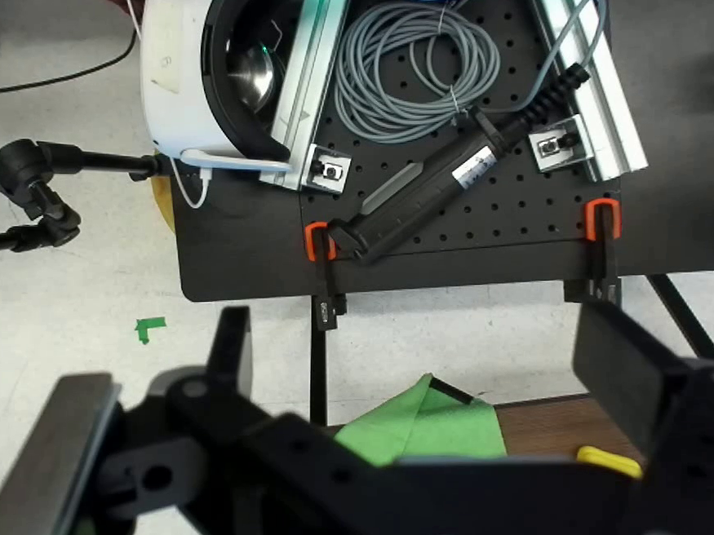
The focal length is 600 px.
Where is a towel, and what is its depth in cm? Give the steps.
Pixel: (445, 426)
Endpoints: (347, 423), (496, 413)
Span in pixels = √((496 - 347)² + (423 - 413)²) = 149 px
Physical span ≈ 16.0 cm
Depth = focal length × physical span / span in pixels = 600 × 16.0 / 149 = 64.4 cm
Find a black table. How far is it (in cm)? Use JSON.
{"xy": [250, 259], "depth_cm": 65.5}
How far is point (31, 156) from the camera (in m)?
0.527
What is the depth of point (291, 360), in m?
1.409
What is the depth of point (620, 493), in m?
0.088
